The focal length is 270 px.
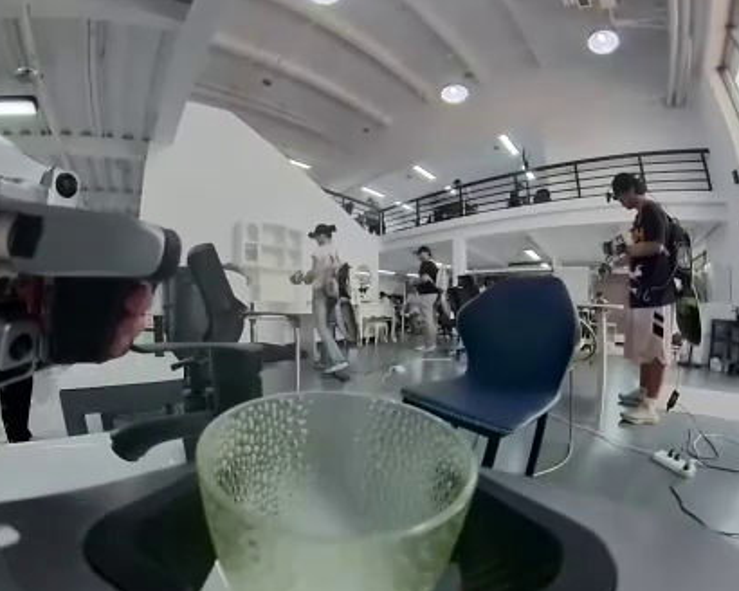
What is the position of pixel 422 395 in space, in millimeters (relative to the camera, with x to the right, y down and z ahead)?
(167, 302, 789)

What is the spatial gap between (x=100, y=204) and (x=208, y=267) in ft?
15.539

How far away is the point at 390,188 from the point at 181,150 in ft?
25.594

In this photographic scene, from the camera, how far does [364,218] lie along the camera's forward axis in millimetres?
7941

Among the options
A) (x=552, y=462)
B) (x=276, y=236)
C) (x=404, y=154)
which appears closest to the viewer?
(x=552, y=462)

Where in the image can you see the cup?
[332, 539]

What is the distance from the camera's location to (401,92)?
6032mm

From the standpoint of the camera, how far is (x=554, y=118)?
4.894 meters

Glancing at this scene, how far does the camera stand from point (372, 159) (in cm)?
813.1

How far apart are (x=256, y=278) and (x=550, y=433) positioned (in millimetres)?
3641

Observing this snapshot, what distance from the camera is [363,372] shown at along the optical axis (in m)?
2.889

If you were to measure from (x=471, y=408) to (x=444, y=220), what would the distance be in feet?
21.201

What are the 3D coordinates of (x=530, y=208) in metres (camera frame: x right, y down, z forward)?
(3.232, -1.810, 5.110)

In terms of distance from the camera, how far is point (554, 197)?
16.897 ft

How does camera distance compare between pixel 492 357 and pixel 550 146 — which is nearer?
pixel 492 357

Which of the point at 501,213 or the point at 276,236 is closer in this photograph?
the point at 276,236

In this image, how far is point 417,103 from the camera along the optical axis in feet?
20.880

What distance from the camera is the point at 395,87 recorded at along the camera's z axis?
19.265 feet
